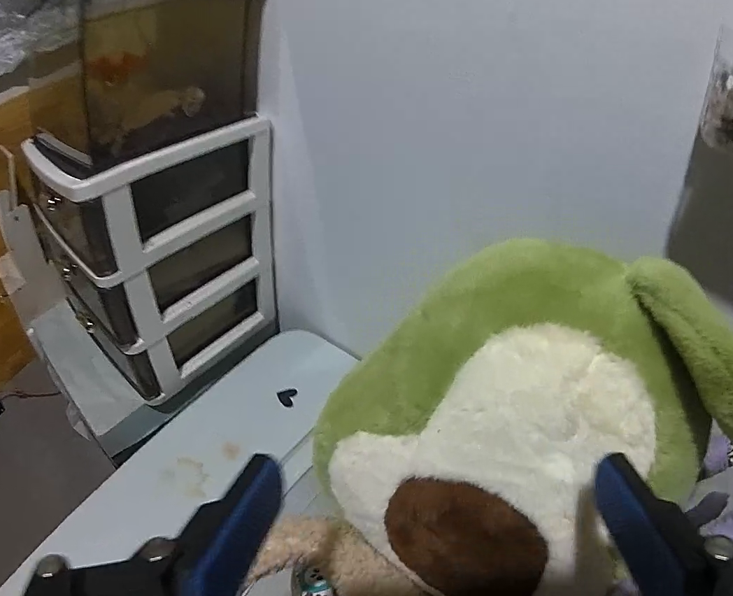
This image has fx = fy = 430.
Question: Find which of the point at (197, 12) and the point at (729, 215) lies farther from the camera.
1) the point at (729, 215) 2) the point at (197, 12)
Answer: 2

Question: Report the depth value at the point at (697, 361).
1) 107 millimeters 2) 210 millimeters
Answer: 1

Question: From the camera, how far is the point at (321, 585)?
1) 121 millimeters 2) 343 millimeters 3) 203 millimeters 4) 578 millimeters
Answer: 3

Question: Could you estimate how far the point at (211, 452) is from the camera?
1) 288 millimeters 2) 437 millimeters
Answer: 2

